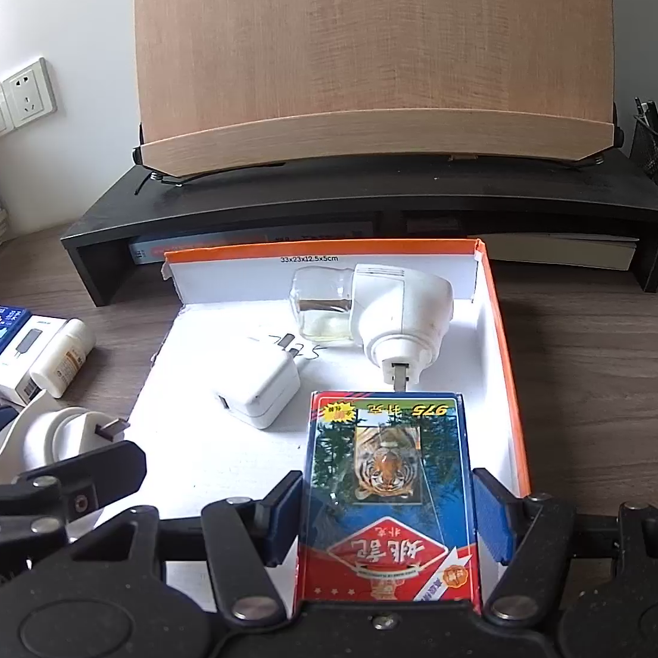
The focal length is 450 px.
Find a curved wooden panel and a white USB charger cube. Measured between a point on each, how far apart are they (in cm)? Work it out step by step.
Curved wooden panel: at (377, 63), depth ≈ 26.9 cm
White USB charger cube: at (258, 393), depth ≈ 22.4 cm
Gap across the image ≈ 24.5 cm
Depth gap = 26.9 - 22.4 = 4.5 cm
Distance = √(gap across the image² + depth gap²) = √(24.5² + 4.5²) = 24.9 cm
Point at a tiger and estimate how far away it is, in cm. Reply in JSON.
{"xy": [387, 480], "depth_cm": 13.3}
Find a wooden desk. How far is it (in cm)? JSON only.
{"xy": [651, 384], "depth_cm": 25.0}
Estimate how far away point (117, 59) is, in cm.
34.1
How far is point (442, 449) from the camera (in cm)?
14.0
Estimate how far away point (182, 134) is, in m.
0.291
